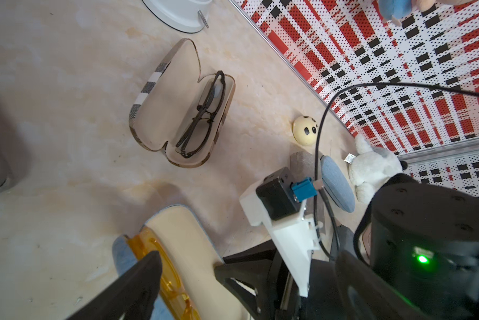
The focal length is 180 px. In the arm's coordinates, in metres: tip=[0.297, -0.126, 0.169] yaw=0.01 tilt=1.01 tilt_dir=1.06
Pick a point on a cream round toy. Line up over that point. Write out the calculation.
Cream round toy: pixel (305, 127)
Spot straight below the gripper: (170, 245)
Offset right in the image ≈ 0.259 m
Offset up in the image ≈ 0.216 m
Image right, in the arm's axes = (cos(yaw), sin(yaw)) = (cos(0.01), sin(0.01)) = (1.000, 0.010)
Image up, in the arm's axes = (-sin(yaw), cos(yaw)) = (-0.010, 1.000)
Move = offset right × image right + offset up × image up = 0.259 × (1.000, 0.010) + 0.216 × (-0.010, 1.000) = (0.257, 0.219) m
New position = tip + move = (0.297, -0.126) + (0.257, 0.219) = (0.554, 0.093) m
Length of the move = √(0.257² + 0.219²) = 0.338 m
Lined up before the move (within 0.02 m)? 0.338 ≥ 0.02, so no
